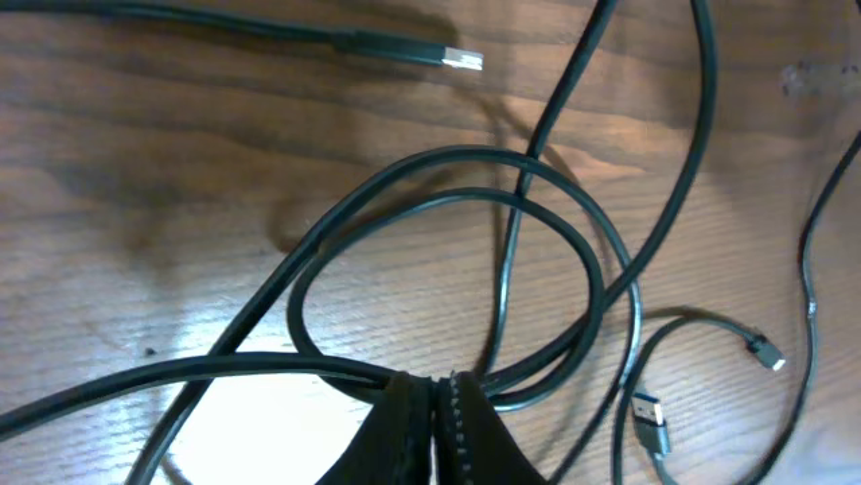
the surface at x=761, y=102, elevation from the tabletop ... 0 centimetres.
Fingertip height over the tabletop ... 6 centimetres.
